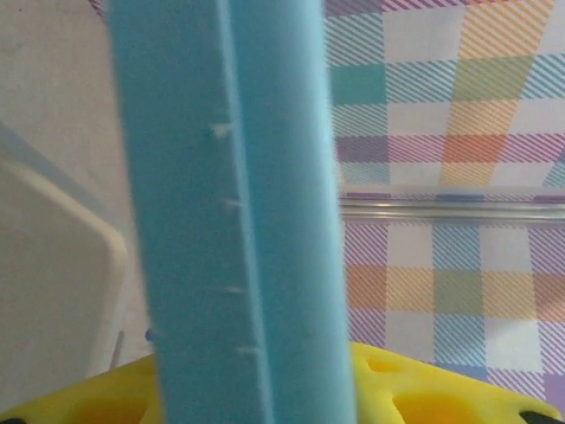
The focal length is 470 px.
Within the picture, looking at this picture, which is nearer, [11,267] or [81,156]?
[11,267]

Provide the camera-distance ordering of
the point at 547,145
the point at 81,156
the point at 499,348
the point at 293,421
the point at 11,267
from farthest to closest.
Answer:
1. the point at 499,348
2. the point at 547,145
3. the point at 81,156
4. the point at 11,267
5. the point at 293,421

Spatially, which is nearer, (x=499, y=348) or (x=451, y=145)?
(x=451, y=145)

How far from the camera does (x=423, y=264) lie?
0.934 metres

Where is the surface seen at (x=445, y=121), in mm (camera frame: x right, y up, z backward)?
(245, 136, -700)

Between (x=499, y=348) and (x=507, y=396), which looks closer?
(x=507, y=396)

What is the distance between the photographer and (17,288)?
1.096ft

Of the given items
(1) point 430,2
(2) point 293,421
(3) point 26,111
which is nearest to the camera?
(2) point 293,421

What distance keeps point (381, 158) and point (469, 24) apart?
1.076ft

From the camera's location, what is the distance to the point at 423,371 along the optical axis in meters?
0.076

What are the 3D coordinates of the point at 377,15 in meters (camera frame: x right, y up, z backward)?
(0.108, 0.224, -0.524)

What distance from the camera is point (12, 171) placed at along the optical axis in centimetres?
24.1

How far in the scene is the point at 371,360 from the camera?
8.2 centimetres

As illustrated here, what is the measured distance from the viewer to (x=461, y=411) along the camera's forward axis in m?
0.070

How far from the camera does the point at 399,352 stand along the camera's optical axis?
2.888ft

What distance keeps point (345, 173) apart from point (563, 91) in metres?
0.388

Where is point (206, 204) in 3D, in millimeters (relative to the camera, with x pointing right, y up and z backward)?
(-8, 1, -48)

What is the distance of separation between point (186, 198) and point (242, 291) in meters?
0.011

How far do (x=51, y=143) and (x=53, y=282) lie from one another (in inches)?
8.47

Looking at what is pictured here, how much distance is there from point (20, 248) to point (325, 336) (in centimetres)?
34.4

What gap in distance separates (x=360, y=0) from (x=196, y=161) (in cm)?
52.1

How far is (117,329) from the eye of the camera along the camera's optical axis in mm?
331

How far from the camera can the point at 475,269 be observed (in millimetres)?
910
